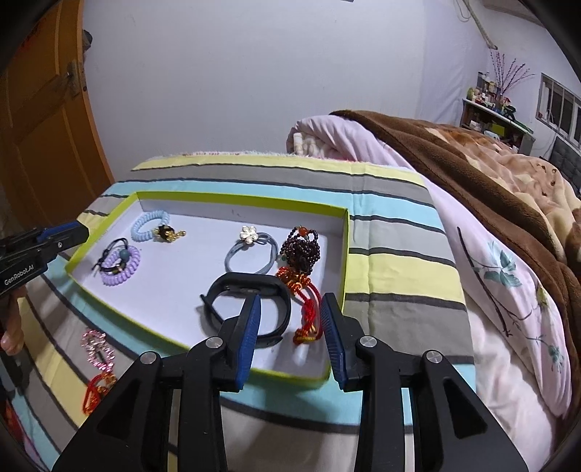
Seen from the camera, the surface at (137,87) lies at a depth of 763 millimetres.
The nearer to the camera, of the surface at (172,296) and the surface at (212,406), is the surface at (212,406).
In this photo, of the surface at (323,101) and the surface at (100,192), the more distant one is the surface at (323,101).
Between the surface at (113,356) and the surface at (226,379), the one closer to the camera is the surface at (226,379).
A string stretched from the surface at (100,192) to the surface at (212,406) would measure 1197 millimetres.
The segment joining the surface at (137,87) and the surface at (323,101) has a length of 1088 millimetres.
